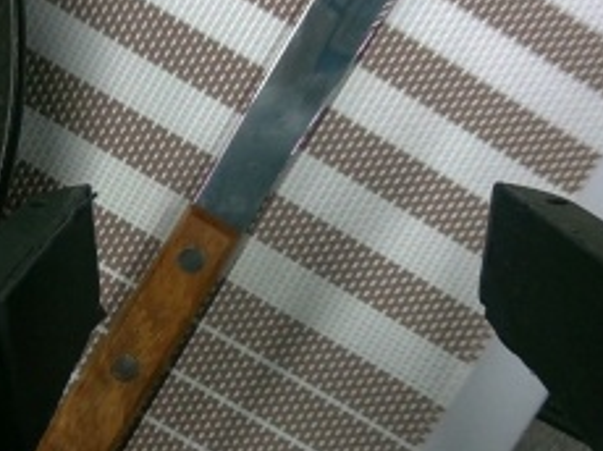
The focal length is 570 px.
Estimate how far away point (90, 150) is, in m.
0.129
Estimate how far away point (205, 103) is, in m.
0.129
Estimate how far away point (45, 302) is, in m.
0.073
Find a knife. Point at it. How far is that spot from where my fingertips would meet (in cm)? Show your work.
Where the fingertips would meet: pixel (298, 211), depth ≈ 11.2 cm
Knife: pixel (129, 360), depth ≈ 12.3 cm
Ahead = object depth − fingertip depth = 12.3 − 11.2 = 1.1 cm
Right of the fingertips ≈ -3.5 cm
Down from the fingertips ≈ 3.3 cm
Straight-line distance = √(ahead² + right² + down²) = √(1.1² + (-3.5)² + 3.3²) = 4.9 cm
